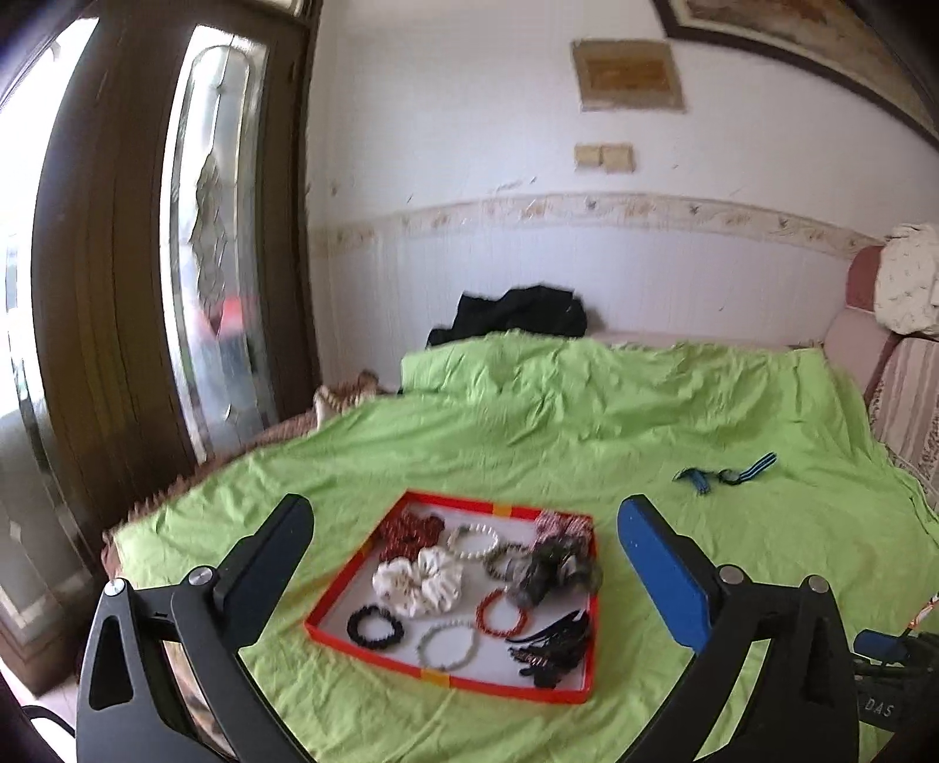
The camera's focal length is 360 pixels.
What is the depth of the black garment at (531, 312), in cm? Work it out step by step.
Real size ≈ 33.9 cm
Edges: (455, 317), (584, 309)
Size in pixels = √((584 - 455)² + (317 - 309)²) = 129 px
Distance from the camera = focal length · real size / size in pixels = 360 · 33.9 / 129 = 94.6 cm
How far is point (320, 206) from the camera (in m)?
1.18
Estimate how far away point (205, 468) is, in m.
0.59
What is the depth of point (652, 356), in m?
0.68
